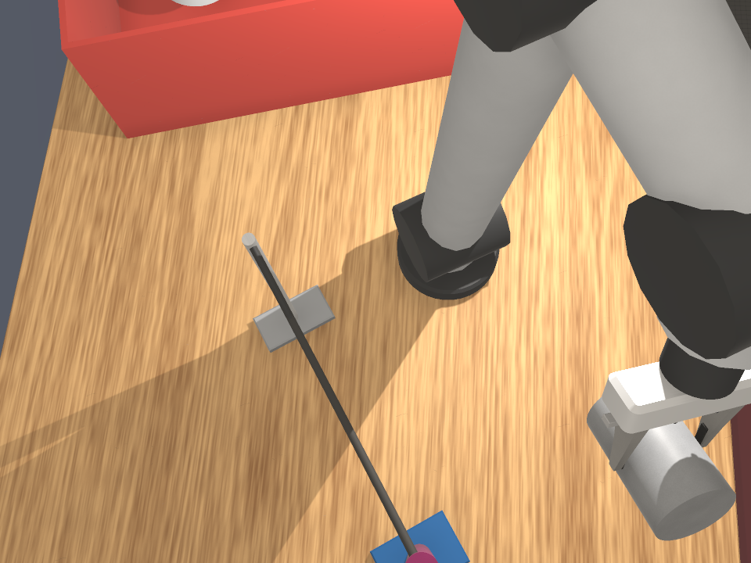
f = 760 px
[INFO] camera depth of the point at column 510, row 173: 65.7 cm
[INFO] camera depth of the mug at column 669, row 478: 55.0 cm
[INFO] camera depth of the point at column 450, row 10: 98.4 cm
[INFO] camera depth of the point at column 54, row 97: 167.5 cm
[INFO] camera depth of the point at column 425, row 75: 111.5 cm
[INFO] camera depth of the point at column 62, row 69: 170.6 cm
[INFO] distance to the point at column 465, row 327 minus distance to the point at column 512, row 130: 46.4 cm
[INFO] measured distance the point at column 510, row 173 to the mug at column 669, row 478: 27.5 cm
